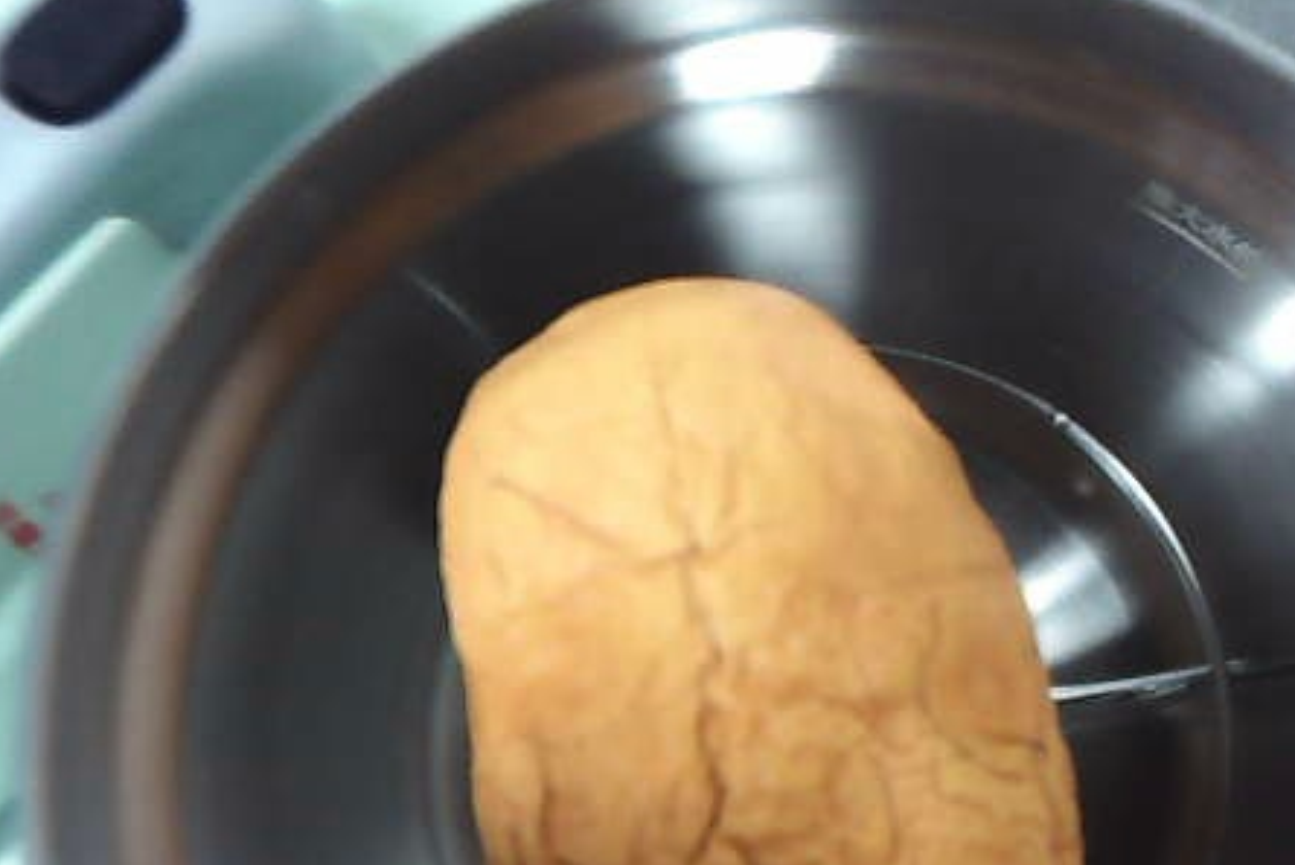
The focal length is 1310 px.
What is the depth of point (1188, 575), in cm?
17.9
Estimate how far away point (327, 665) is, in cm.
15.4
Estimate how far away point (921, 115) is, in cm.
15.0
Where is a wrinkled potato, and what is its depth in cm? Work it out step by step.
Location: (760, 773)
Edge pixels: (480, 835), (1068, 756)
Size in pixels = √((1068 - 480)² + (835 - 756)²) = 593 px
Physical size ≈ 4.6 cm
Depth = focal length × physical size / size in pixels = 1310 × 4.6 / 593 = 10.2 cm
